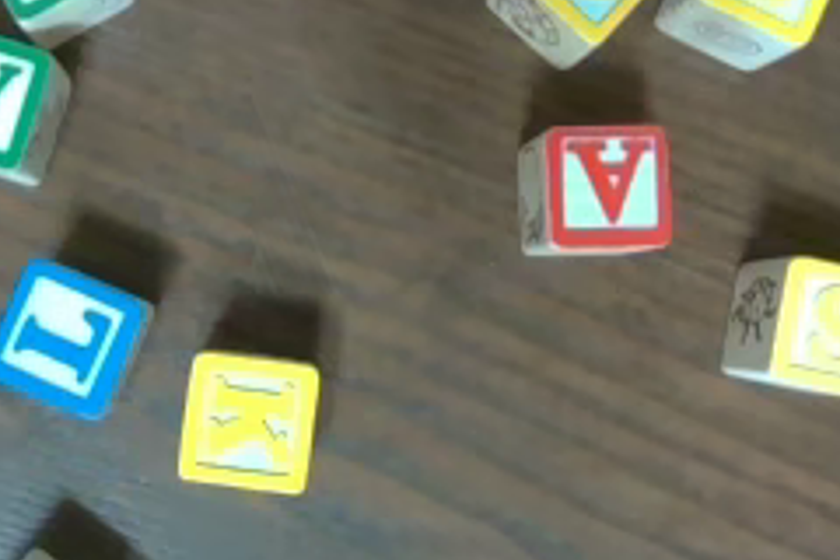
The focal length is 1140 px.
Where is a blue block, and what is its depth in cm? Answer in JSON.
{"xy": [68, 337], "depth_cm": 26.6}
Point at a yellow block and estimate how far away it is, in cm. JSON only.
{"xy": [257, 393], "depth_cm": 26.6}
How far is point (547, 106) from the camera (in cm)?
30.2
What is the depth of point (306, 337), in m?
0.297
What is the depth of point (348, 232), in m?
0.299
